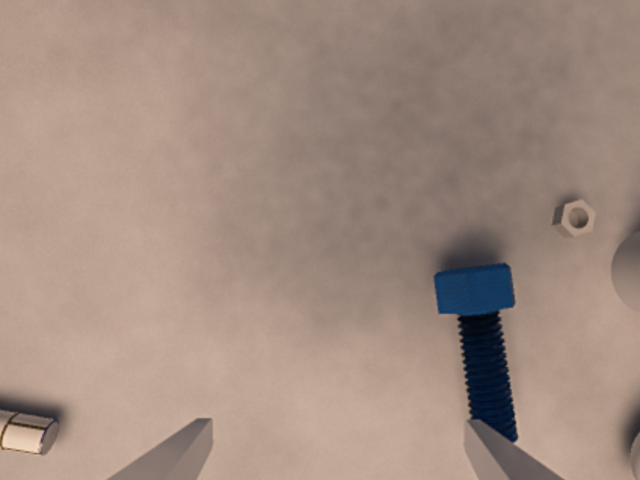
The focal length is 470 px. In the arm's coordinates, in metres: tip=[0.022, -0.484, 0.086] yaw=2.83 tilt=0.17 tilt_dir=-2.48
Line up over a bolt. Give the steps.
Bolt: pixel (482, 338)
Where the gripper would land: (324, 383)
Error right in the picture: about 0.065 m
Error up in the picture: about 0.024 m
Picture right, in the arm's axes = (cos(yaw), sin(yaw)) = (cos(2.83), sin(2.83)) = (-0.952, 0.307)
Picture up, in the arm's axes = (-sin(yaw), cos(yaw)) = (-0.307, -0.952)
Move = error right * picture right + error up * picture up = 0.065 * (-0.952, 0.307) + 0.024 * (-0.307, -0.952) = (-0.069, -0.003) m
Target = tip + move = (0.022, -0.484) + (-0.069, -0.003) = (-0.047, -0.487) m
Distance to move = sqrt((-0.069)^2 + (-0.003)^2) = 0.069 m
Already lined up (within 0.02 m)? 0.069 >= 0.02, so no
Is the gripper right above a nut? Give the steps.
Nut: pixel (581, 215)
Where the gripper would land: (324, 383)
Error right in the picture: about 0.124 m
Error up in the picture: about 0.082 m
Picture right, in the arm's axes = (cos(yaw), sin(yaw)) = (cos(2.83), sin(2.83)) = (-0.952, 0.307)
Picture up, in the arm's axes = (-sin(yaw), cos(yaw)) = (-0.307, -0.952)
Move = error right * picture right + error up * picture up = 0.124 * (-0.952, 0.307) + 0.082 * (-0.307, -0.952) = (-0.143, -0.040) m
Target = tip + move = (0.022, -0.484) + (-0.143, -0.040) = (-0.121, -0.524) m
Distance to move = sqrt((-0.143)^2 + (-0.040)^2) = 0.148 m
Lined up (within 0.02 m)? 0.148 >= 0.02, so no
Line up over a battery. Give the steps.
Battery: pixel (8, 430)
Where the gripper would land: (324, 383)
Error right in the picture: about -0.127 m
Error up in the picture: about -0.015 m
Picture right, in the arm's axes = (cos(yaw), sin(yaw)) = (cos(2.83), sin(2.83)) = (-0.952, 0.307)
Picture up, in the arm's axes = (-sin(yaw), cos(yaw)) = (-0.307, -0.952)
Move = error right * picture right + error up * picture up = -0.127 * (-0.952, 0.307) + (-0.015) * (-0.307, -0.952) = (0.126, -0.025) m
Target = tip + move = (0.022, -0.484) + (0.126, -0.025) = (0.148, -0.509) m
Distance to move = sqrt(0.126^2 + (-0.025)^2) = 0.128 m
Already lined up (within 0.02 m)? 0.128 >= 0.02, so no
